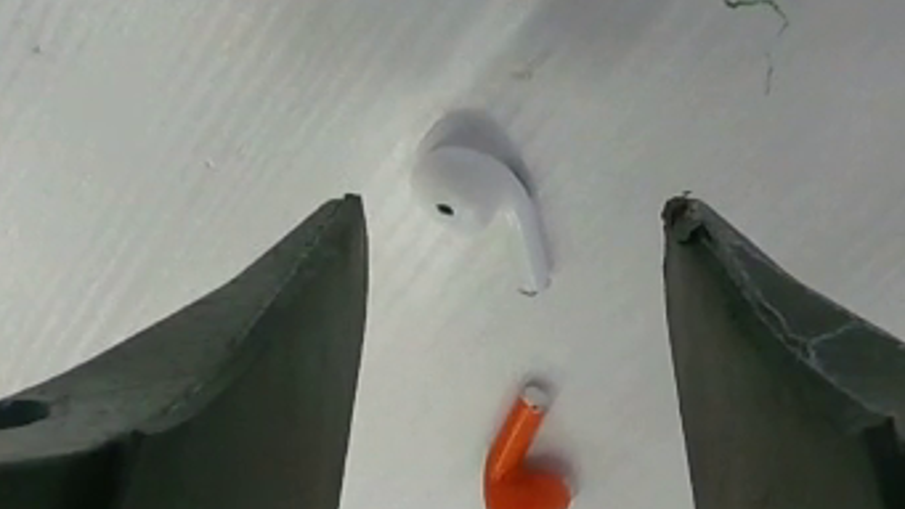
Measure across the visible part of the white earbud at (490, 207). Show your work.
Physical size: about 2.9 cm
Edges: (423, 153), (547, 253)
Size in the image = sqrt((547 - 423)^2 + (253 - 153)^2) = 159 px
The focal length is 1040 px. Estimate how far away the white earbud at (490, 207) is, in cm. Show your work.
Depth = focal length * physical size / size in the image = 1040 * 2.9 / 159 = 19.0 cm
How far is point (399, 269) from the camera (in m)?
0.189
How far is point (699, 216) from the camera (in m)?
0.132
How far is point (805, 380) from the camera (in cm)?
8.3
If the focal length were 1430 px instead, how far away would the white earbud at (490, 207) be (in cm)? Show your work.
Depth = focal length * physical size / size in the image = 1430 * 2.9 / 159 = 26.1 cm
